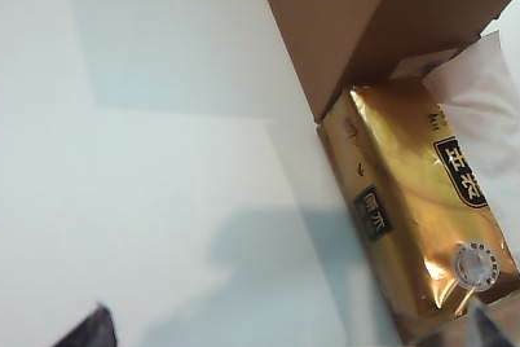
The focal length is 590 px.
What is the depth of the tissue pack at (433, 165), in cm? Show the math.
True span ≈ 12.7 cm
Opposite edges: (395, 80), (495, 301)
Apparent span = sqrt((495 - 395)^2 + (301 - 80)^2) = 243 px
Distance from the camera = focal length * true span / apparent span = 590 * 12.7 / 243 = 30.8 cm
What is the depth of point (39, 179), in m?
0.306
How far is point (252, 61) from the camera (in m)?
0.383
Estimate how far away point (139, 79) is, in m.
0.352
